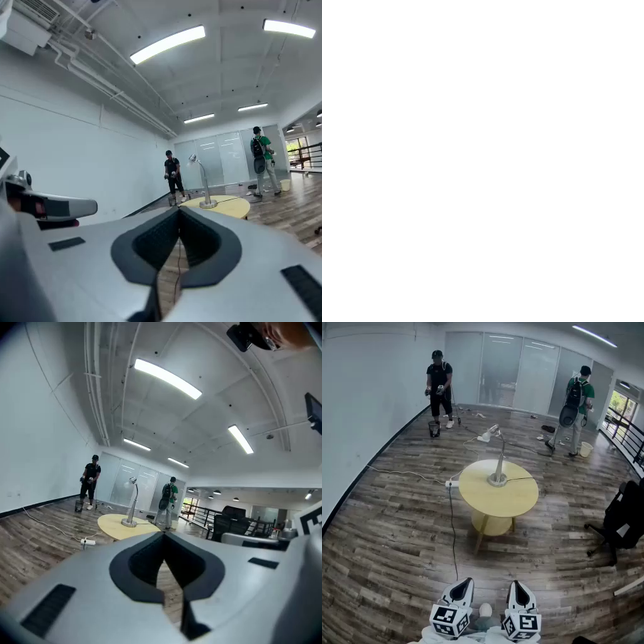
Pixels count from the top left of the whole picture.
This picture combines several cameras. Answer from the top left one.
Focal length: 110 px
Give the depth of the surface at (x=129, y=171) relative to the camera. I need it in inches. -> 119.3
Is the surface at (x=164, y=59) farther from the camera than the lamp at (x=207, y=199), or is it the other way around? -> surface at (x=164, y=59)
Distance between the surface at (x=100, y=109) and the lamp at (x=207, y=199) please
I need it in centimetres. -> 297.0
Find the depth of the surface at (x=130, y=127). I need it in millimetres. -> 3382
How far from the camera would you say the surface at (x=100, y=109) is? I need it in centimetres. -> 242.1
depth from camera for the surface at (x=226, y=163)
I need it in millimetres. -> 4412
